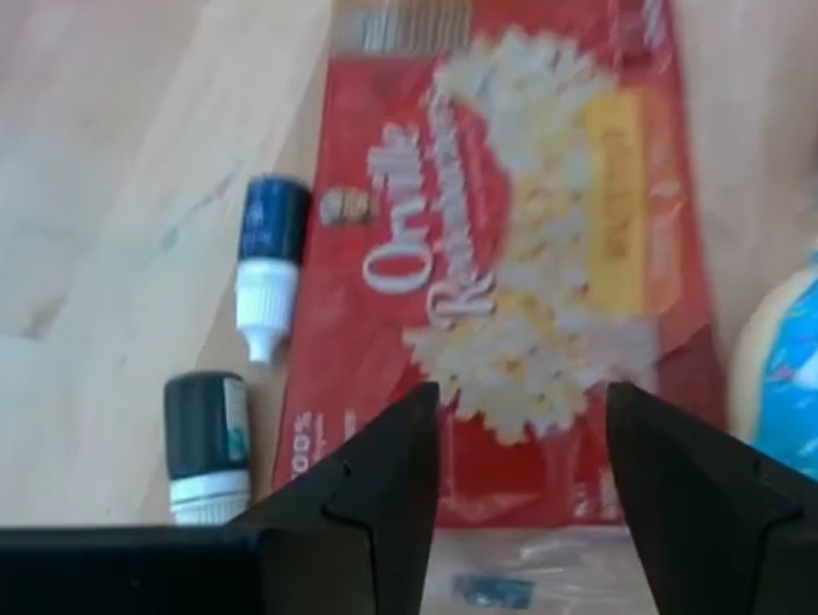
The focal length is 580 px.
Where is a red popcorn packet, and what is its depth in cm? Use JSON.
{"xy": [505, 263], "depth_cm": 13.7}
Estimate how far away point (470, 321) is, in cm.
13.4
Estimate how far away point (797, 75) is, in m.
0.172
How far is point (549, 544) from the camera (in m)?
0.137
